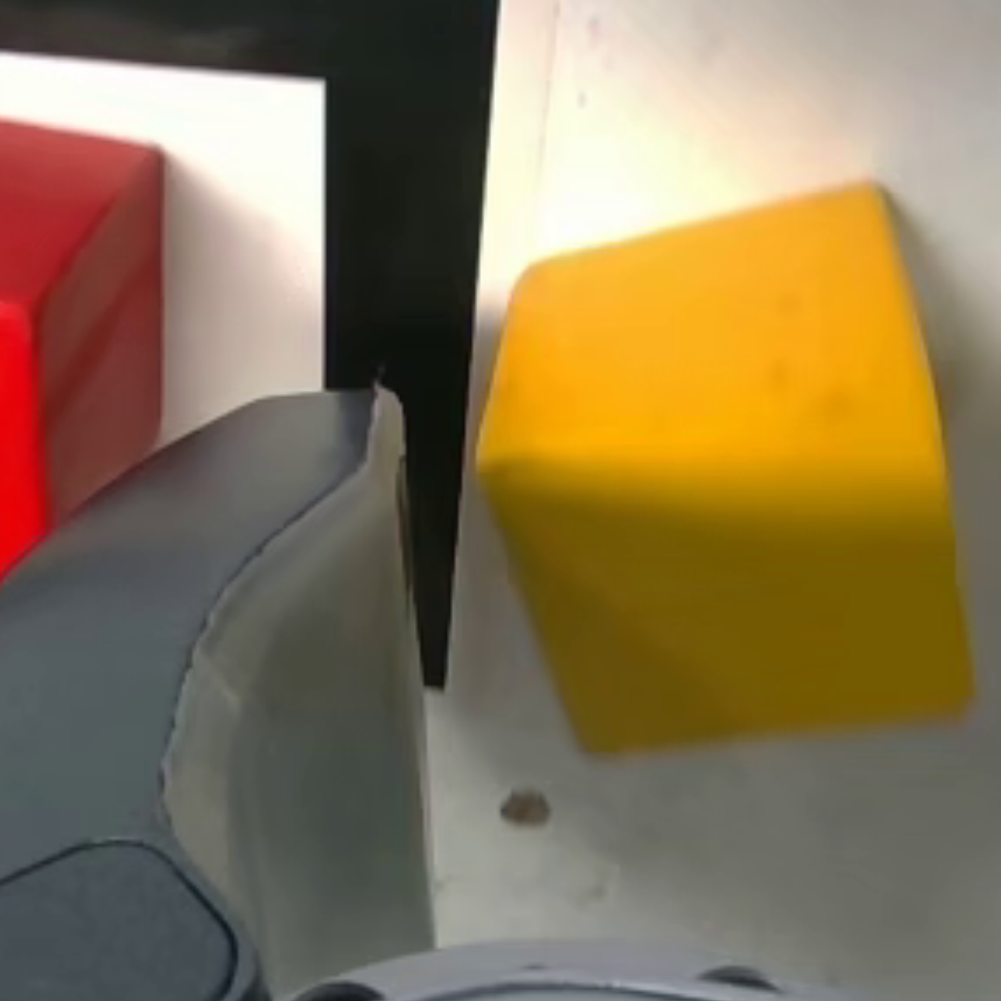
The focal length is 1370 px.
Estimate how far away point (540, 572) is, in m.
0.128
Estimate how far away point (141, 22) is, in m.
0.147
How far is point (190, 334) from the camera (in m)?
0.170
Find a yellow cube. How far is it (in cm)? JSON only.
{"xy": [712, 460], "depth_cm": 11.8}
